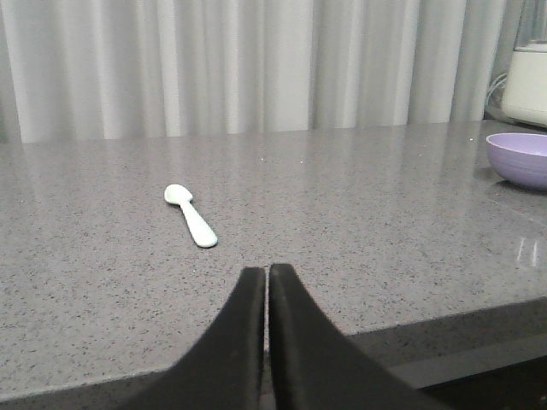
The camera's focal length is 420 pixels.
**How far off is the spot at pixel (197, 275) from whoever took this picture? Answer in mm.**
361 mm.

**Work out how far the spot at pixel (365, 338) is from the camera's viewpoint. Answer in mm.**
299 mm.

**Say which is more distant from the camera: the spot at pixel (148, 90) or the spot at pixel (447, 224).**
The spot at pixel (148, 90).

**The spot at pixel (148, 90) from the spot at pixel (447, 224), distance? Answer in mm.**
632 mm.

**I need to know: is the spot at pixel (460, 295) nearer the camera than the spot at pixel (298, 337) is? Answer yes or no.**
No.

**What's the camera depth reading for the spot at pixel (349, 44)? Answer in mm.**
898 mm.

